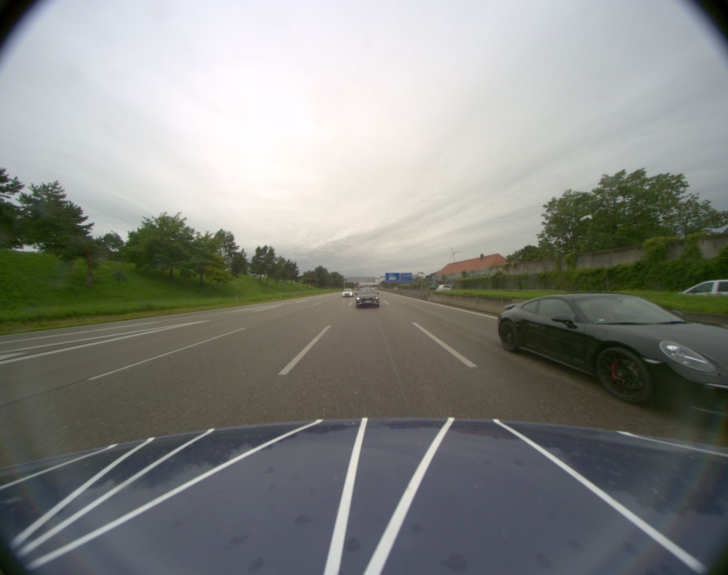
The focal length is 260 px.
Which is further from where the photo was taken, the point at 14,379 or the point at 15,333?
the point at 15,333

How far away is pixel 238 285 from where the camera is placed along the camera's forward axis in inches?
2071

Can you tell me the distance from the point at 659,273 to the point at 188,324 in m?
41.6

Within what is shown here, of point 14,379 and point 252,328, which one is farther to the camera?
point 252,328

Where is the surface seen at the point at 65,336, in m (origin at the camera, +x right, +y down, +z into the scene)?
(-13.43, 2.05, 11.45)

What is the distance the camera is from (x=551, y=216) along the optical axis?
42.1 m

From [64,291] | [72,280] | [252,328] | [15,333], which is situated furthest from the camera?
[72,280]

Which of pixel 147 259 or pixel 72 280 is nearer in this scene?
pixel 72 280

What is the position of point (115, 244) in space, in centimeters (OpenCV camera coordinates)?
(-4684, -853, 4781)

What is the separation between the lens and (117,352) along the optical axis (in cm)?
742

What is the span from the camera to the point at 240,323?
13119 mm

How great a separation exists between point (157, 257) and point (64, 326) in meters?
22.6

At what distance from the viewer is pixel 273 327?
11463mm

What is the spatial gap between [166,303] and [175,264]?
38.8 feet

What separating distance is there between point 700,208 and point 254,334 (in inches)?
2606

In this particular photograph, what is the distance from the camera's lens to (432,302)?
77.9ft

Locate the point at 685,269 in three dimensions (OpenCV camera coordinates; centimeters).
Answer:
(2998, -190, 2397)

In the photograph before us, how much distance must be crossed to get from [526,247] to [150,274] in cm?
7377

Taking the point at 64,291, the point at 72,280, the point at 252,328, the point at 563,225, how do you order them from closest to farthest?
1. the point at 252,328
2. the point at 64,291
3. the point at 72,280
4. the point at 563,225

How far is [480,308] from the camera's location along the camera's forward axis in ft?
26.6

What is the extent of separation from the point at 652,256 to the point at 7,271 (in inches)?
2385

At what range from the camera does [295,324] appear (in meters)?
12.0

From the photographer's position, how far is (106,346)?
8343 millimetres
